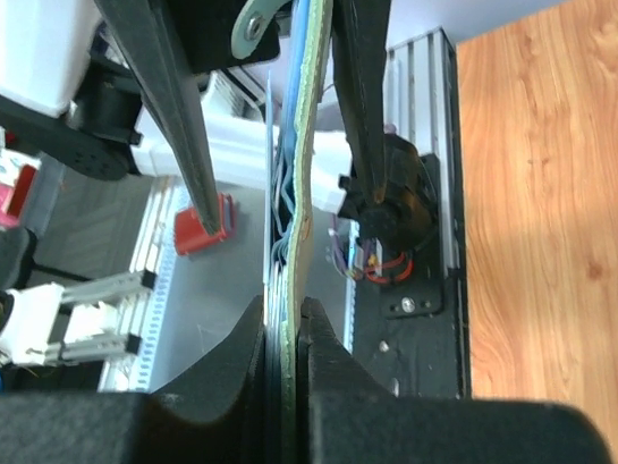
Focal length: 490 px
The z-distance from the camera to the spot at pixel (72,187) is 320.6 cm.
Looking through the camera, the spot at pixel (396,263) is about 53.6 cm away.
Between the spot at pixel (66,77) and the spot at pixel (488,321), the nearer to the camera turns out to be the spot at pixel (66,77).
Depth-wise, of the spot at pixel (134,9) and the spot at pixel (465,116), the nearer is the spot at pixel (134,9).
From where the picture was taken, the spot at pixel (348,183) is about 43.0 cm away.
